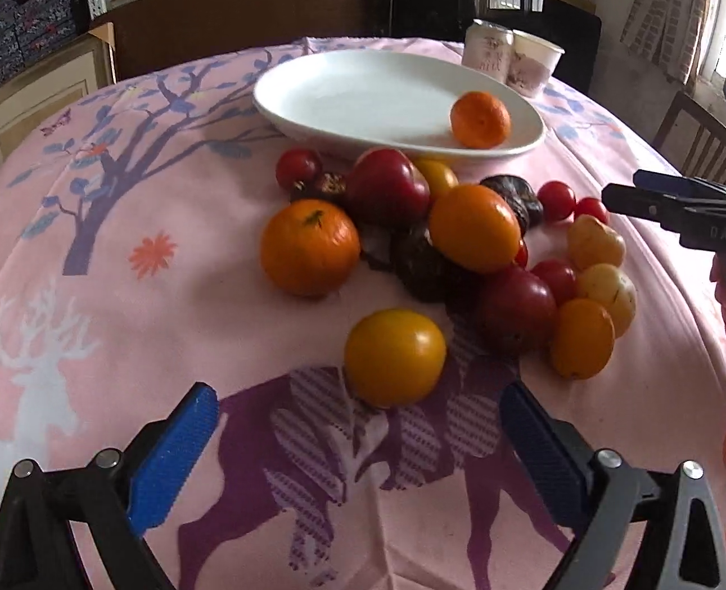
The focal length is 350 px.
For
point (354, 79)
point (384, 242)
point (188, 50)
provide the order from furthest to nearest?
point (188, 50) > point (354, 79) > point (384, 242)

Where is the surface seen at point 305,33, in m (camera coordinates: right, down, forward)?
(-0.177, -0.810, 0.838)

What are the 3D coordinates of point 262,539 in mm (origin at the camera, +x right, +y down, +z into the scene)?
(-37, 90, 101)

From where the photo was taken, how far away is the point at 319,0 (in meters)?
0.77

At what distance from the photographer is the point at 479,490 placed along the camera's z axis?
0.12 meters

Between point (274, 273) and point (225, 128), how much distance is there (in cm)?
20.1

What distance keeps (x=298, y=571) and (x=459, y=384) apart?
102 mm

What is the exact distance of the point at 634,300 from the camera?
143 millimetres

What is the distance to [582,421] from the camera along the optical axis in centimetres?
13.3

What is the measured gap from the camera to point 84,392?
12.2cm

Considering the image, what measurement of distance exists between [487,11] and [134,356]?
9.414 feet

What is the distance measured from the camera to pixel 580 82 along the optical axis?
1.07 meters

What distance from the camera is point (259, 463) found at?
4.67 inches

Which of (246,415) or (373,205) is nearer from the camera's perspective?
(246,415)

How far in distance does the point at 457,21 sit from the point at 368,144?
1.08m

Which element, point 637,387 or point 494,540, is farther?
point 637,387

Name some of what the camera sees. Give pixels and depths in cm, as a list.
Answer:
- paper cup [535,63]: 33.1 cm
- pink patterned tablecloth [82,314]: 14.7 cm
- white oval plate [364,100]: 30.1 cm
- yellow tomato [395,357]: 11.6 cm
- drink can [487,52]: 32.8 cm

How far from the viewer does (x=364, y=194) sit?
155 millimetres
